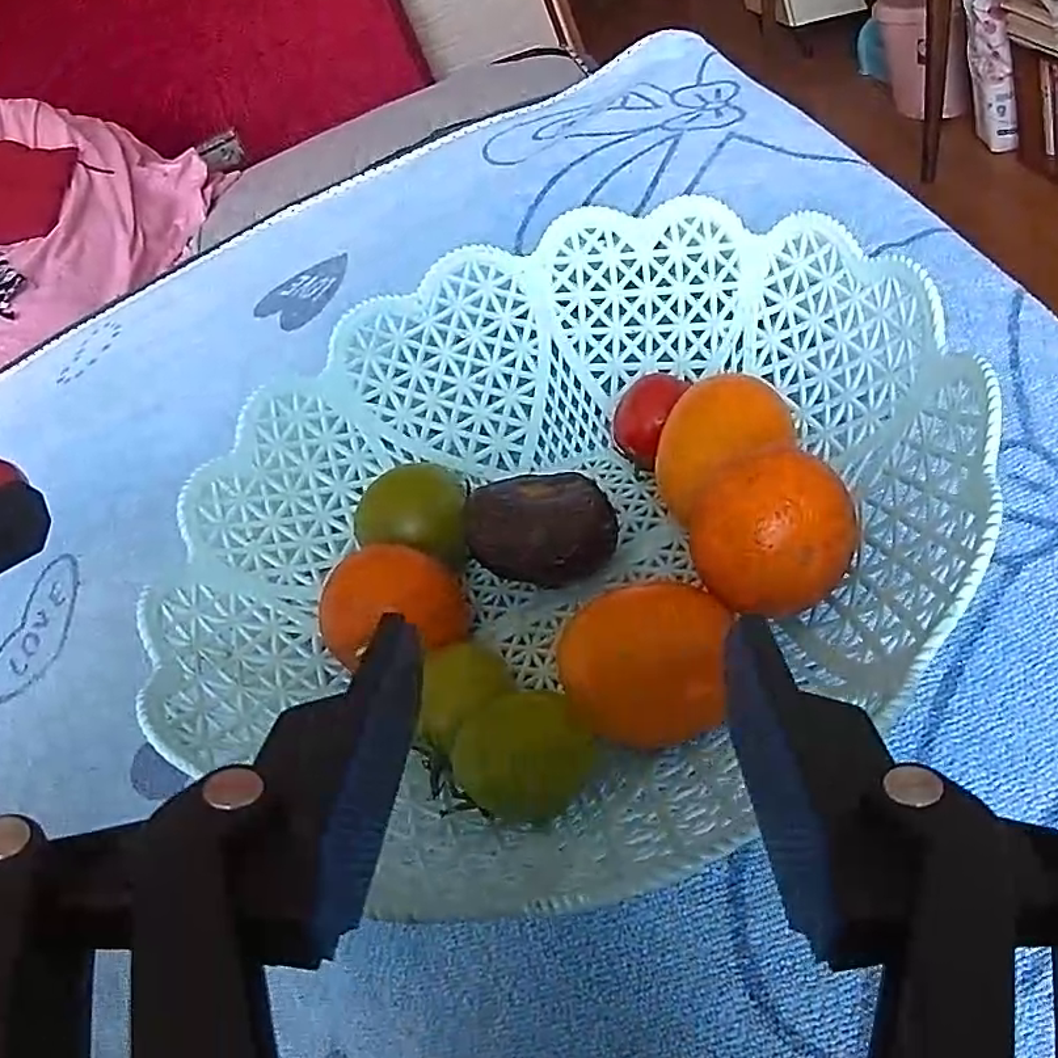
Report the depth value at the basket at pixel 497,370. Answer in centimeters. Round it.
It's about 27 cm away.
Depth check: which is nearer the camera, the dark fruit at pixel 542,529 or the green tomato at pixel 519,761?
Closer: the green tomato
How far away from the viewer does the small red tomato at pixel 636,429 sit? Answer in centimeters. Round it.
It's 23 cm away.
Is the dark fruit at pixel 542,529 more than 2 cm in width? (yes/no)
yes
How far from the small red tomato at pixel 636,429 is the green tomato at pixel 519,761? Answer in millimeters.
Close to 108 mm.
